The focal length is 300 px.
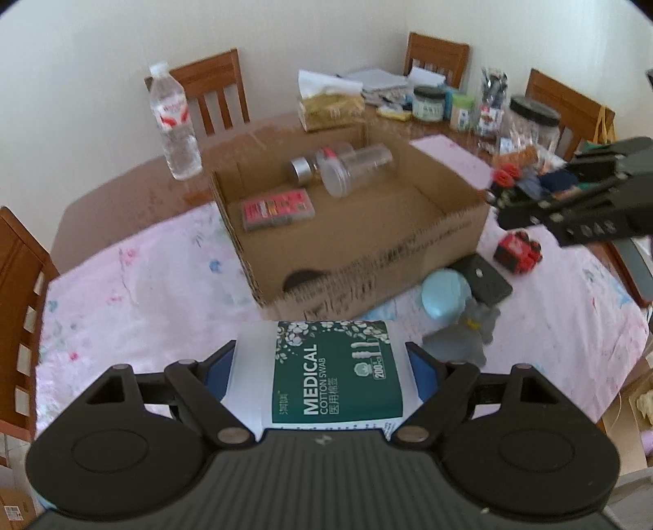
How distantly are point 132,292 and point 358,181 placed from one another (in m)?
0.318

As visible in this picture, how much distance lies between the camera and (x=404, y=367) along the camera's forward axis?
119 mm

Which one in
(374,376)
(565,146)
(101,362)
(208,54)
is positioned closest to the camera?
(374,376)

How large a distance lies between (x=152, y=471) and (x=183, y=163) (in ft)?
1.760

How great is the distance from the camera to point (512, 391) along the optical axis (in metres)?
0.073

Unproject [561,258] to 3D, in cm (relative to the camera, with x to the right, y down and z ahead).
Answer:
(31.9, -2.1, 31.3)

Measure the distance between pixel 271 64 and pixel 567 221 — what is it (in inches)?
53.08

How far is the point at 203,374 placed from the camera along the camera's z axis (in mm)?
102

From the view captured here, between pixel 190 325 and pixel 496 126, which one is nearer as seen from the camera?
pixel 190 325

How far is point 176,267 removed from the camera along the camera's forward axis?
0.345 meters

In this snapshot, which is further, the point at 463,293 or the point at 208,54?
the point at 208,54

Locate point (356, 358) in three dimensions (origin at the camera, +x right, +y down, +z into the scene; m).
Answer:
(0.014, 0.035, 0.123)

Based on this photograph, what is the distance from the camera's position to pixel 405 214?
356mm

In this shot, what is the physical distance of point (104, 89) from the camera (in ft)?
2.565

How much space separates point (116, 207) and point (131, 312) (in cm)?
28.6

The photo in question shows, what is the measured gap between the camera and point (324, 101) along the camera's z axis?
0.546m

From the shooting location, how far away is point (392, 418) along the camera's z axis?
0.348 feet

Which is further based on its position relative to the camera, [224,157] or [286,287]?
[224,157]

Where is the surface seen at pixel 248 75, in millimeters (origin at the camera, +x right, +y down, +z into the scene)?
(-317, -847, 1069)

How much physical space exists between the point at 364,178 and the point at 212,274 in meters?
0.225

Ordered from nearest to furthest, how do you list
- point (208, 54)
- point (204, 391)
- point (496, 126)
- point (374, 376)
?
point (204, 391) → point (374, 376) → point (496, 126) → point (208, 54)

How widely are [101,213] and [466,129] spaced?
762mm

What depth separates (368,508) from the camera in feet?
0.128
